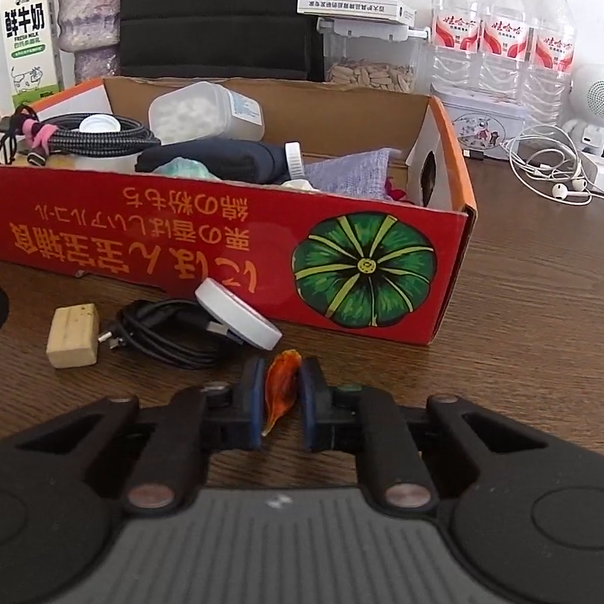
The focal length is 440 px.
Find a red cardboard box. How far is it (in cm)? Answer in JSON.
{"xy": [354, 265], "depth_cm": 17.9}
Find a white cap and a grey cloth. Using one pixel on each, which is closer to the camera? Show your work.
White cap: at (220, 302), depth: about 16.9 cm
Grey cloth: at (360, 175), depth: about 24.9 cm
Comparison: 16.9 < 24.9
Closer: white cap
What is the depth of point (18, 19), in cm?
45.3
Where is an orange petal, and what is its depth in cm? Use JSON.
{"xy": [282, 374], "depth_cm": 13.5}
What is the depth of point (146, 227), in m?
0.195
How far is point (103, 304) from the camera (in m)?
0.217
